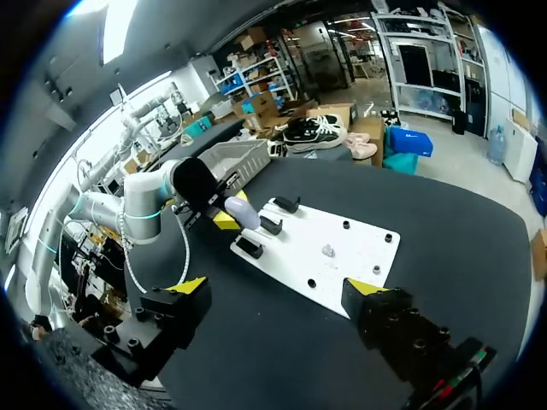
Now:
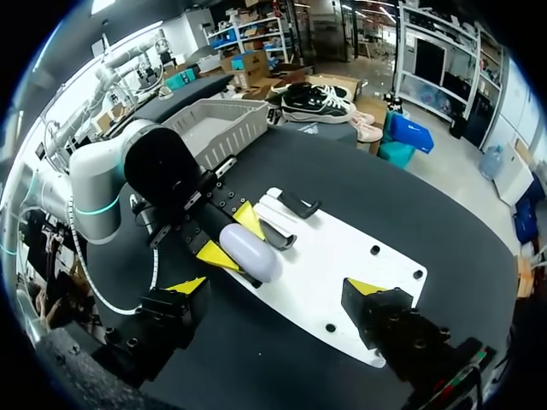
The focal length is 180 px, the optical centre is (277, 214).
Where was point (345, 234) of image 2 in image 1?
[323, 218]
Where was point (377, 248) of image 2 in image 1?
[347, 222]
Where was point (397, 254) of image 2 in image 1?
[368, 226]
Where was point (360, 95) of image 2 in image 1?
[356, 117]
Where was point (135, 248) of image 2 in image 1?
[171, 254]
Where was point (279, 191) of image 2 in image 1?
[274, 198]
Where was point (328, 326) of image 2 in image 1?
[310, 281]
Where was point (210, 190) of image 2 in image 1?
[223, 191]
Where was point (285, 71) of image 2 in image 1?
[292, 108]
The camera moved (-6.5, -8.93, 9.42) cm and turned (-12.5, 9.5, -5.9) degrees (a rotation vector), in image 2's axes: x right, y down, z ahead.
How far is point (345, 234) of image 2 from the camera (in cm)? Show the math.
Same point in image 1: (323, 218)
Lens distortion: small
Corrected for the turn = (323, 218) rotated by (12.5, -9.5, 5.9) degrees = (294, 182)
Disparity in y = 182 - 234 = -52 px
Pixels from centre = 182 - 214 = -32 px
Depth = (focal length * move down - pixels from centre * move ahead) / disparity = (180 * (-8.93) - (-32) * 9.42) / (-52) = (-1607.4 - (-301.44)) / (-52) = -1305.96 / (-52) = 25.1 cm
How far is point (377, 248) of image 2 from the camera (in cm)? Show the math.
Same point in image 1: (347, 222)
Lens distortion: too large to triangulate
Depth: about 22.0 cm
